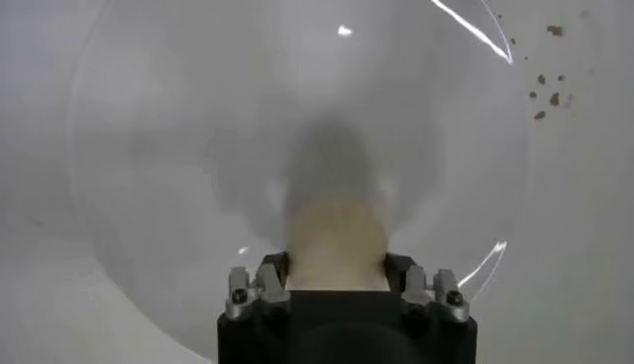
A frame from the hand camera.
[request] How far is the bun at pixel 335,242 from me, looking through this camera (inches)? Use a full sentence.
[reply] The estimated depth of the bun at pixel 335,242 from the camera is 8.8 inches.
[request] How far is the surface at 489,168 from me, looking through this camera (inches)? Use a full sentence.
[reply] The estimated depth of the surface at 489,168 from the camera is 10.0 inches.
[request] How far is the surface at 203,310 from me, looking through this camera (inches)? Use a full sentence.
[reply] The estimated depth of the surface at 203,310 from the camera is 9.1 inches.
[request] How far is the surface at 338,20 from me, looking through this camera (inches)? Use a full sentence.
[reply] The estimated depth of the surface at 338,20 from the camera is 9.3 inches.
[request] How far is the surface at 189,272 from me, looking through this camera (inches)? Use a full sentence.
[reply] The estimated depth of the surface at 189,272 from the camera is 9.1 inches.
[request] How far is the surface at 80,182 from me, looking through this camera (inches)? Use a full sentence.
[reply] The estimated depth of the surface at 80,182 from the camera is 8.6 inches.
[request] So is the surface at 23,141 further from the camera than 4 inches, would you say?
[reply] Yes.
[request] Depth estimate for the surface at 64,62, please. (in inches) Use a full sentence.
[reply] The surface at 64,62 has a depth from the camera of 8.5 inches.
